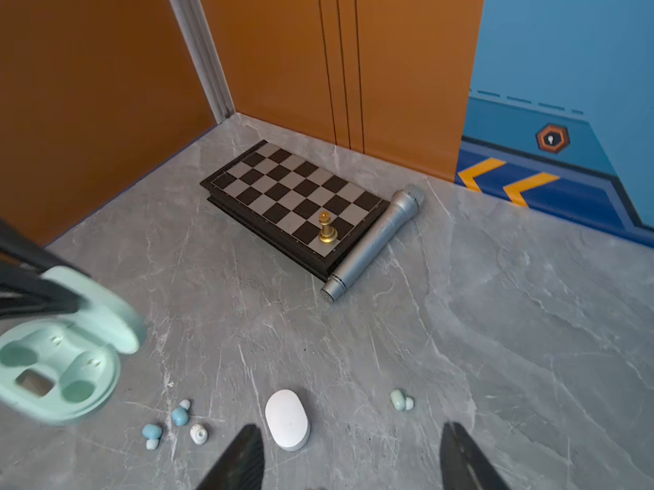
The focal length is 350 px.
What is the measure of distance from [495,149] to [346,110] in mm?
298

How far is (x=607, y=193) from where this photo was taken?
499 millimetres

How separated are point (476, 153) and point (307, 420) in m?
0.478

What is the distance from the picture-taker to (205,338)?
0.496 metres

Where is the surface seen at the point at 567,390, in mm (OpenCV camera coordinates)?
(277, 156, 385)

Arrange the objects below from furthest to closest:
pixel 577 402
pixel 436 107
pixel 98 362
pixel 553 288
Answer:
pixel 436 107 → pixel 553 288 → pixel 577 402 → pixel 98 362

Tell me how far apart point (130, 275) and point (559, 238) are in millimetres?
683

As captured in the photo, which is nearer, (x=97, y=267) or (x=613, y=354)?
(x=613, y=354)

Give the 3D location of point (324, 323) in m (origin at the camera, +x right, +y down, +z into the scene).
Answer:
(-0.003, 0.100, 0.483)

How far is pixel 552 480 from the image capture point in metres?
0.337

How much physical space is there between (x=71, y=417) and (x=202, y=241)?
1.492 feet

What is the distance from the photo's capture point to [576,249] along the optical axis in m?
0.500

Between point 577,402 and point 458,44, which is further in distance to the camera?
point 458,44

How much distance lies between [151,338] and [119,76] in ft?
1.667

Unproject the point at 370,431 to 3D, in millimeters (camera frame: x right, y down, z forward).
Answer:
(50, 195, 391)

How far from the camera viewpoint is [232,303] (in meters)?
0.526

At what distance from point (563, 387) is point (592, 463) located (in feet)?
0.239

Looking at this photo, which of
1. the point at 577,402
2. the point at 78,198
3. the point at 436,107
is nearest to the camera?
the point at 577,402

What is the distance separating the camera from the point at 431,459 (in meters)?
0.364

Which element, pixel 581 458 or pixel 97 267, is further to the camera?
pixel 97 267

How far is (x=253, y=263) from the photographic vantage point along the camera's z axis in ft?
1.865

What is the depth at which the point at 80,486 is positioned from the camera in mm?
405

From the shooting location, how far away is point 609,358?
0.399 meters
